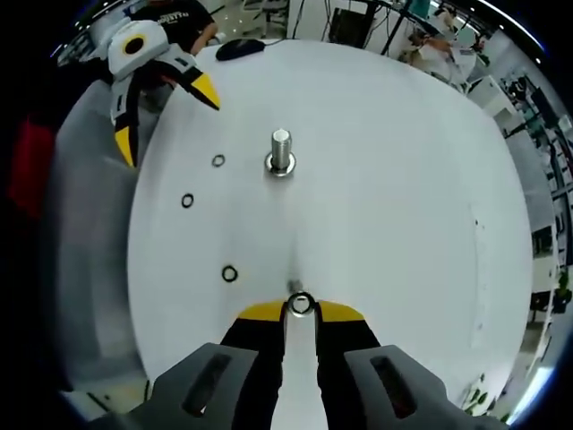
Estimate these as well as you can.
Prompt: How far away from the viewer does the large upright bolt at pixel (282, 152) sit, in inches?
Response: 7.1

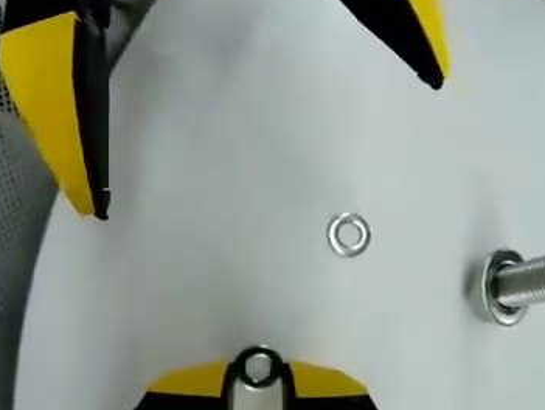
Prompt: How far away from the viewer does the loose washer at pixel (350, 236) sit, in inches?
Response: 5.7

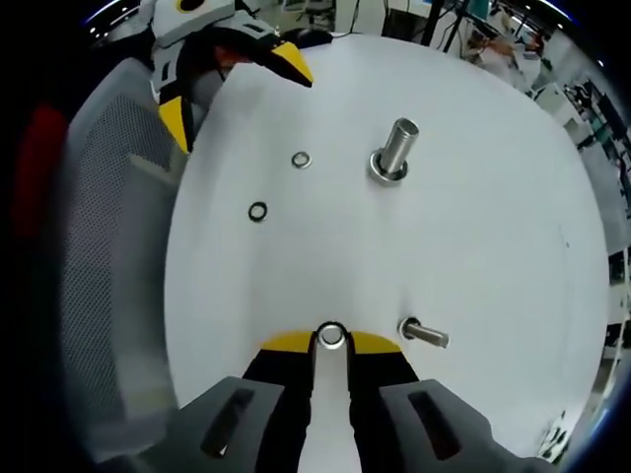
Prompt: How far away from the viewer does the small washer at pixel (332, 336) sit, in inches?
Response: 5.0

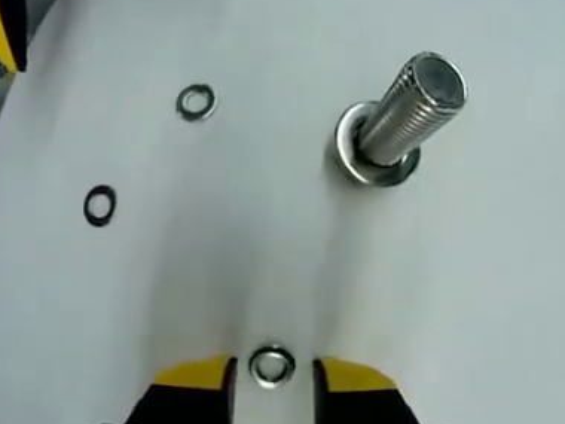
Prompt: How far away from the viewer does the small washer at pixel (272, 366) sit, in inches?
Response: 4.9

